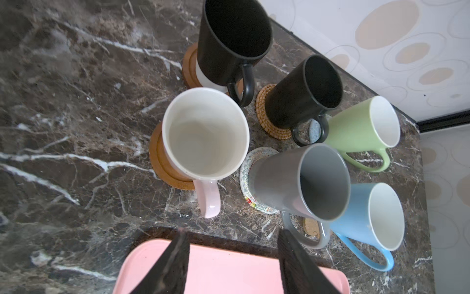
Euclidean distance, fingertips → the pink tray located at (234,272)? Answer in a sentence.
Measured from the fingertips, the pink tray located at (234,272) is 18.8 cm away.

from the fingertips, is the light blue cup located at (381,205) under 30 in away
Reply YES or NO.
YES.

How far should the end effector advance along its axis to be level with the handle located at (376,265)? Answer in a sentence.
Along the gripper's pointing direction, the handle located at (376,265) lies ahead of the fingertips by 8.0 cm.

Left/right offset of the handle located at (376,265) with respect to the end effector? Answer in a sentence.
The left/right displacement of the handle located at (376,265) relative to the tool tip is 21.5 cm to the right.

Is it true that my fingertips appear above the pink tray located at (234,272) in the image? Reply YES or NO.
YES.

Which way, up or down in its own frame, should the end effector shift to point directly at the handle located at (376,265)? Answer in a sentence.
For pointing at the handle located at (376,265), the required vertical shift in the gripper's own frame is down.

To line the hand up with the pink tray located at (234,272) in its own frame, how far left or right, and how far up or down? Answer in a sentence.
The in-plane displacement from the gripper axis to the pink tray located at (234,272) amounts to 0.4 cm to the right and 17.2 cm down.

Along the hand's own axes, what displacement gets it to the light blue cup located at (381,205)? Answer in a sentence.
In the end effector's own frame, reaching the light blue cup located at (381,205) takes a move of 23.8 cm to the right, 10.6 cm down and 13.0 cm forward.

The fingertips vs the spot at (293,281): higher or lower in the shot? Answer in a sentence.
The fingertips are higher in the shot.

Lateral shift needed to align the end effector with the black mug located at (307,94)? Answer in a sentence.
The side offset from the fingertips to the black mug located at (307,94) works out to 10.5 cm to the right.

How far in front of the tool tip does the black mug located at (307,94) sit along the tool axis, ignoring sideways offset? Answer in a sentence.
Counting only the direction the gripper points, the black mug located at (307,94) is ahead of the jaw tips by 16.9 cm.

